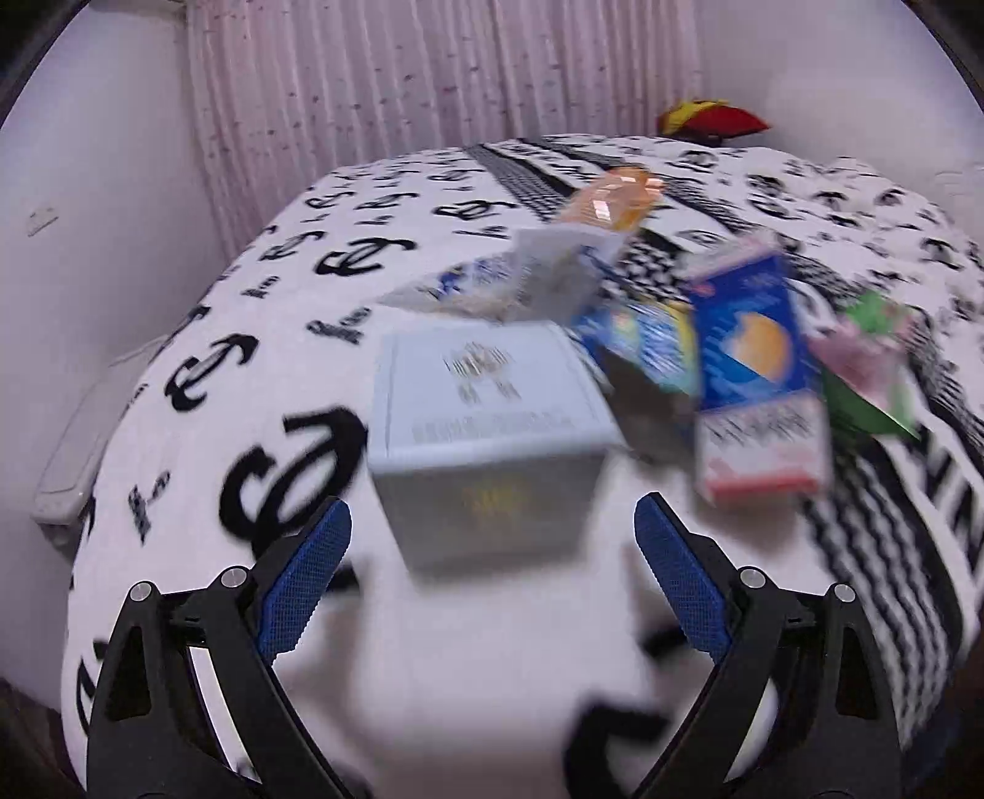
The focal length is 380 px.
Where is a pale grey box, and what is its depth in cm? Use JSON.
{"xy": [486, 431], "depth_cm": 9.2}
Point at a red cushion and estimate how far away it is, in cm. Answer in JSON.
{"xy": [714, 120], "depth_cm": 125.6}
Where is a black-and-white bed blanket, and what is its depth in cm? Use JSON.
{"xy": [203, 381], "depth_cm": 23.9}
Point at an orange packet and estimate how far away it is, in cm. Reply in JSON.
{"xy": [612, 200], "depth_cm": 18.2}
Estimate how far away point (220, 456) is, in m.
0.177
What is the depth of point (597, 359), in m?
0.144
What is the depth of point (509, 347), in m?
0.118
